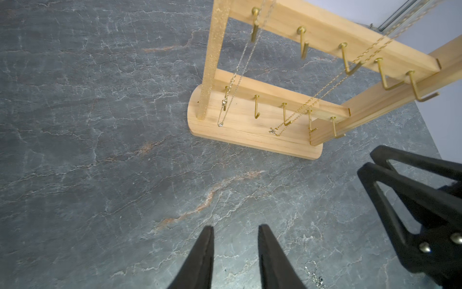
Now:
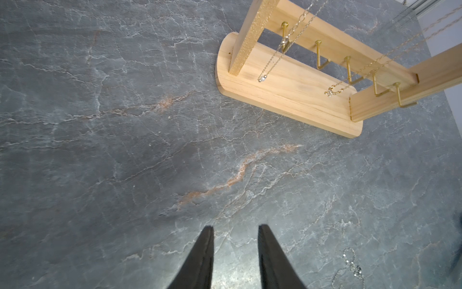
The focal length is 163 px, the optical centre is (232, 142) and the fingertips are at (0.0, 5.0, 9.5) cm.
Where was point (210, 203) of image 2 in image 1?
[181, 227]
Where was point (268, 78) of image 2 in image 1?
[231, 118]
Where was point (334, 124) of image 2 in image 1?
[293, 149]
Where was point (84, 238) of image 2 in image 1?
[83, 259]
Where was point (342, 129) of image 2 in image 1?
[301, 154]
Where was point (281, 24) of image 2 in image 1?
[225, 87]
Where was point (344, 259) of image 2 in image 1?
[305, 271]
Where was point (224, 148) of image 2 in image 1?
[194, 180]
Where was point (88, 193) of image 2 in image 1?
[86, 224]
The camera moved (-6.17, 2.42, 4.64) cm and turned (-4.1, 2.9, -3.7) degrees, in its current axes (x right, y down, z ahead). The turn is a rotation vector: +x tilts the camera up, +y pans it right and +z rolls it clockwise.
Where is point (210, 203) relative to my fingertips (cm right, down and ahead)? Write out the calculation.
Match in image 1: (181, 227)
Lens distortion: small
Corrected for the turn = (181, 227) rotated by (4.1, -2.9, 3.7) degrees = (169, 210)
Parallax in x = 169 - 210 = -41 px
Pixels from centre = 169 - 232 = -63 px
Depth = (focal length * move right - pixels from centre * move ahead) / parallax = (163 * (-6.17) - (-63) * 4.64) / (-41) = (-1005.71 - (-292.32)) / (-41) = -713.39 / (-41) = 17.4 cm
Right of the camera ≈ -2.4 cm
Down from the camera ≈ 6.2 cm
From the fingertips = (right, down, depth) - fingertips = (-2.4, 6.2, 17.4) - (0.0, 5.0, 9.5) = (-2.4, 1.2, 7.9) cm
Is that point where the fingertips would close? no
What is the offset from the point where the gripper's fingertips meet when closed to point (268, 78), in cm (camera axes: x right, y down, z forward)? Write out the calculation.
Match in image 1: (231, 118)
Lens distortion: small
Corrected for the turn = (231, 118) rotated by (4.1, -2.9, 3.7) degrees = (225, 106)
Parallax in x = 225 - 268 = -43 px
Pixels from centre = 225 - 232 = -7 px
Depth = (focal length * move right - pixels from centre * move ahead) / parallax = (163 * (-6.17) - (-7) * 4.64) / (-43) = (-1005.71 - (-32.48)) / (-43) = -973.23 / (-43) = 22.6 cm
Right of the camera ≈ 5.0 cm
Down from the camera ≈ -8.4 cm
From the fingertips = (right, down, depth) - fingertips = (5.0, -8.4, 22.6) - (0.0, 5.0, 9.5) = (5.0, -13.4, 13.1) cm
Is that point where the fingertips would close? no
